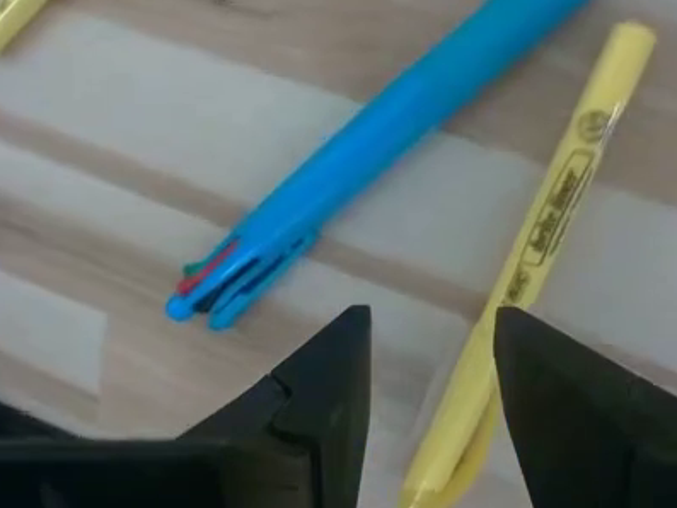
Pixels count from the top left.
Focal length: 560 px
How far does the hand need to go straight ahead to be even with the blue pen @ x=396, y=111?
26 mm
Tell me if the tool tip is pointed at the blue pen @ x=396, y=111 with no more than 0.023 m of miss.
no
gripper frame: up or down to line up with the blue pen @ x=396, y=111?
up
